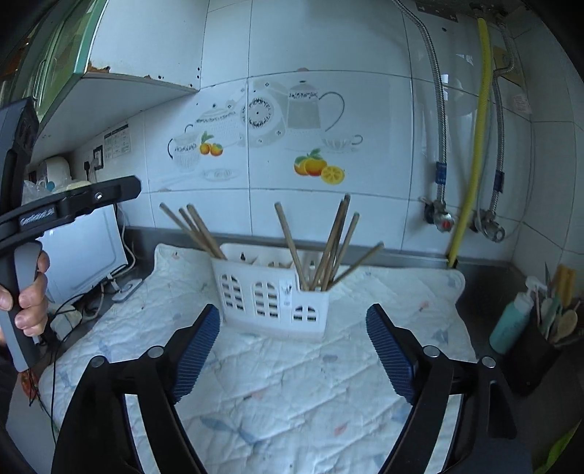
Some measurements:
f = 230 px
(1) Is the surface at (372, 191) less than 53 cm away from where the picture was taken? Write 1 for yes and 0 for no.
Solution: 1
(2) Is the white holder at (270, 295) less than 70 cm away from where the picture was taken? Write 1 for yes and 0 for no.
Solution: 1
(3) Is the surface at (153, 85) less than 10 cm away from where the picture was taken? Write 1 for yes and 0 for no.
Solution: 0
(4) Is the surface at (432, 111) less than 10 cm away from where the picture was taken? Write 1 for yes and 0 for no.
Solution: 0
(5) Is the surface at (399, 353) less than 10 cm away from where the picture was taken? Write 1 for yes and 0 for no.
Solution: 1
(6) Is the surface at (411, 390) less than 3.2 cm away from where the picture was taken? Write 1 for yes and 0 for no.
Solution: 0
